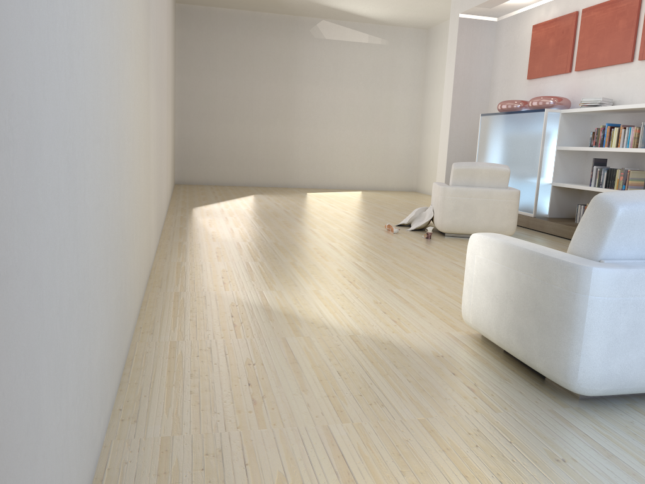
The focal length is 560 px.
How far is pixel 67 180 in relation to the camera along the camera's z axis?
1.22 metres

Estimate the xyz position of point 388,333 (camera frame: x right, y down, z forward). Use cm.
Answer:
(35, 48, 296)

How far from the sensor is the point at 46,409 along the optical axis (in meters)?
1.05

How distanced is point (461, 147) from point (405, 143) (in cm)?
303

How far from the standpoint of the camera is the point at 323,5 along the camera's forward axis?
10.7m

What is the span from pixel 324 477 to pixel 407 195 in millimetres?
10389

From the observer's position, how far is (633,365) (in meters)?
2.16

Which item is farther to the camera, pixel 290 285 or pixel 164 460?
pixel 290 285

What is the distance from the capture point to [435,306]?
11.5 feet

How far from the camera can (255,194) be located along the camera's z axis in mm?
10327

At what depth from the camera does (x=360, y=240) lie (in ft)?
19.2

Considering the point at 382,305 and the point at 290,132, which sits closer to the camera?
the point at 382,305

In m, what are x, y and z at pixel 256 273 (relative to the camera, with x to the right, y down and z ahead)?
(-0.49, 0.23, 4.16)

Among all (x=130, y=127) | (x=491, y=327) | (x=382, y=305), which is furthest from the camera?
(x=382, y=305)

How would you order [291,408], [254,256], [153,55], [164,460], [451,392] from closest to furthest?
[164,460], [291,408], [451,392], [153,55], [254,256]

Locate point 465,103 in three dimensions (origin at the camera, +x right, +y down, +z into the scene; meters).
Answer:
(2.46, -2.39, 9.65)

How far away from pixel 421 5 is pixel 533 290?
30.3 feet

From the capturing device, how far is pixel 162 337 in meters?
2.73

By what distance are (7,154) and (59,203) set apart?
343 millimetres

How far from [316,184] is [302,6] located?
12.0ft

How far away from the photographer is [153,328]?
9.38 feet

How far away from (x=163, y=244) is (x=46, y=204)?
4174 millimetres
